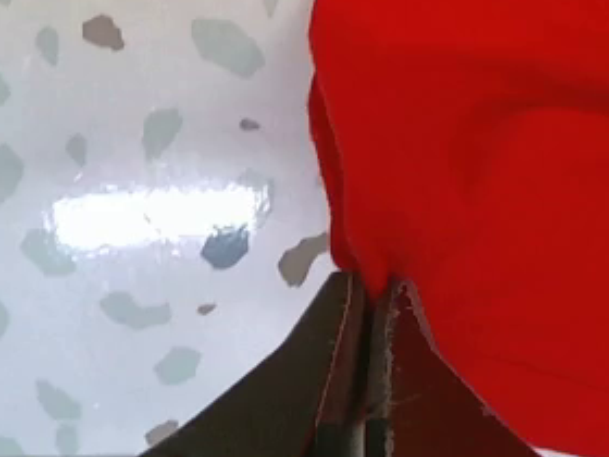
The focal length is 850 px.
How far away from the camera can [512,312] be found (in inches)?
9.36

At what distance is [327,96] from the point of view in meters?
0.222

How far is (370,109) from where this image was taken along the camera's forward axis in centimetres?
22.1

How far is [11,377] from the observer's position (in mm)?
260

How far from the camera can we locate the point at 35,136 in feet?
0.768

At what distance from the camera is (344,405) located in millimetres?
90

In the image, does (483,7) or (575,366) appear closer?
(483,7)

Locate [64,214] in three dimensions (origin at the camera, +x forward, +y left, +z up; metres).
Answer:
(0.242, 0.065, 0.004)

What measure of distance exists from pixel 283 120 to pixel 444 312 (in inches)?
2.75

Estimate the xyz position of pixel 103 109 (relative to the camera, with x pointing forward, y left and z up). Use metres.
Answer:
(0.231, 0.053, 0.032)

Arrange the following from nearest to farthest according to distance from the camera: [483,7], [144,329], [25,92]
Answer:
[483,7] → [25,92] → [144,329]

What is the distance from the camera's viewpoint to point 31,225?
0.798 ft

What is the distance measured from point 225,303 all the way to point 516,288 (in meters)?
0.083

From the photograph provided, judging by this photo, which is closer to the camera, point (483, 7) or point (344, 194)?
point (483, 7)

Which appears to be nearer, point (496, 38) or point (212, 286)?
point (496, 38)

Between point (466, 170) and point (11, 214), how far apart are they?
124 mm

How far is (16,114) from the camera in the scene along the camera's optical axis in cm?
23.2

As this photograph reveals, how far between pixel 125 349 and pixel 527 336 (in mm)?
115

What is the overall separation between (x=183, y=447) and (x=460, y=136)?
15.9 centimetres

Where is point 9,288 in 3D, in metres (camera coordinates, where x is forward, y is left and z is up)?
(0.250, 0.081, -0.016)

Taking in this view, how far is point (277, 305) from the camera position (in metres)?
0.249

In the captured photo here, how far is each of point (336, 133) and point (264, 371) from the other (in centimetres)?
13.1

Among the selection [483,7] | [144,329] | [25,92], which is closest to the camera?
[483,7]
